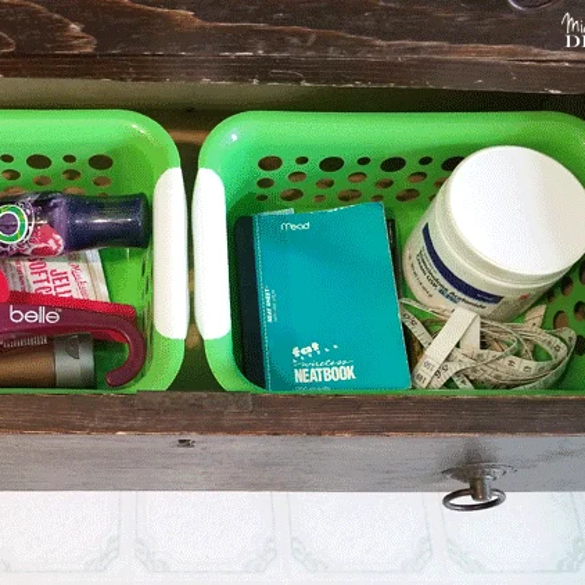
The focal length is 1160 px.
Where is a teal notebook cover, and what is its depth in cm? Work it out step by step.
Position in the image: (329, 301)
Edge pixels: (311, 214), (347, 388)
Size in the image = sqrt((347 - 311)^2 + (388 - 214)^2) = 178 px
True size: about 12.2 cm
Distance from the camera = focal length * true size / size in the image = 1160 * 12.2 / 178 = 79.5 cm
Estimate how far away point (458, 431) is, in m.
0.633
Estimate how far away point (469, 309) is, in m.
0.767
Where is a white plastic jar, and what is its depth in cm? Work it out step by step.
Position in the image: (499, 233)
Edge pixels: (412, 293), (577, 179)
Size in the image = sqrt((577 - 412)^2 + (293 - 179)^2) = 201 px
True size: about 12.7 cm
Distance from the camera = focal length * true size / size in the image = 1160 * 12.7 / 201 = 73.3 cm
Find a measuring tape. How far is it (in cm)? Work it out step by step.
Position in the image: (485, 350)
Edge pixels: (405, 326), (569, 359)
Size in the image = sqrt((569 - 405)^2 + (359 - 326)^2) = 167 px
True size: about 11.1 cm
Distance from the camera = focal length * true size / size in the image = 1160 * 11.1 / 167 = 77.1 cm
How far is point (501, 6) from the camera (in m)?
0.649
